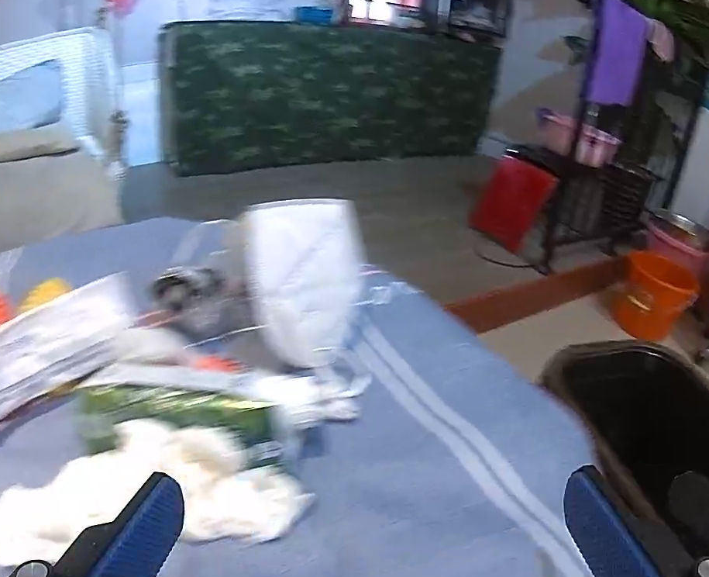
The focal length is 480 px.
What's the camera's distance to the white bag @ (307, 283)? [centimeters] 30.7 centimeters
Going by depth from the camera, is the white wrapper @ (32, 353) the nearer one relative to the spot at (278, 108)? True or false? True
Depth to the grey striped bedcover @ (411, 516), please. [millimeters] 214 millimeters
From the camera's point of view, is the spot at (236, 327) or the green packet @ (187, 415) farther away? The spot at (236, 327)
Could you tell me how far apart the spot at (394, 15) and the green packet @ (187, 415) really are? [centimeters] 287.4 centimeters
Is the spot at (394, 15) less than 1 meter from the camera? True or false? False
